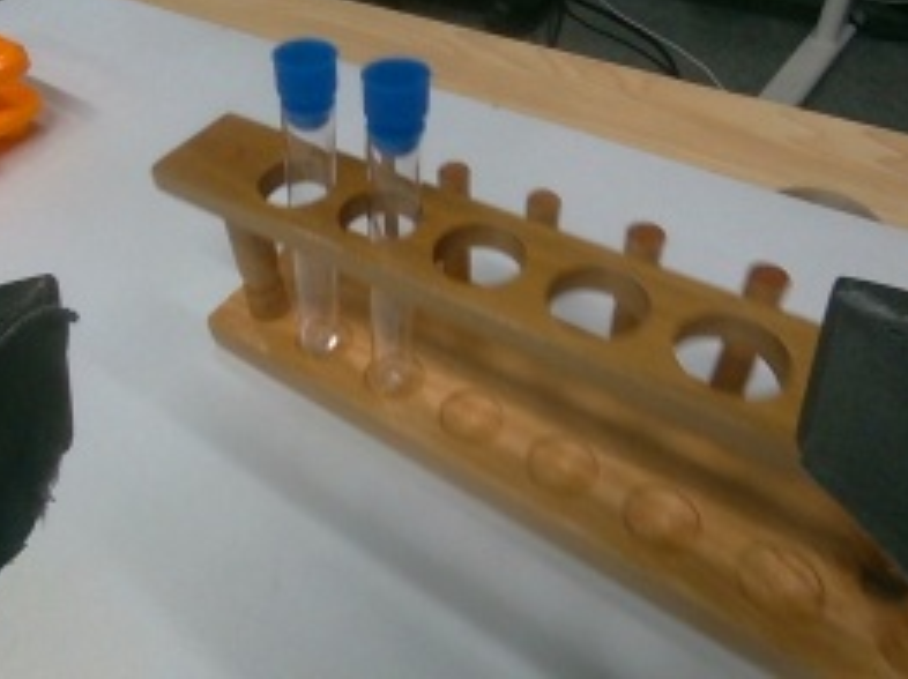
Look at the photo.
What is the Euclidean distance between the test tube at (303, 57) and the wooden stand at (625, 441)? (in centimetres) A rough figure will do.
About 14 centimetres
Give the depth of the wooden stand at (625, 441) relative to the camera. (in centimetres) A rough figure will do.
About 22 centimetres
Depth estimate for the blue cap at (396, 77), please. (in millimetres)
About 172 millimetres
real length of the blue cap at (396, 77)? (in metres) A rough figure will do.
About 0.02 metres
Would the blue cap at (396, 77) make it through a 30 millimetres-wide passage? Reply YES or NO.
YES
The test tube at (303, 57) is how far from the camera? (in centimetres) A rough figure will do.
About 19 centimetres
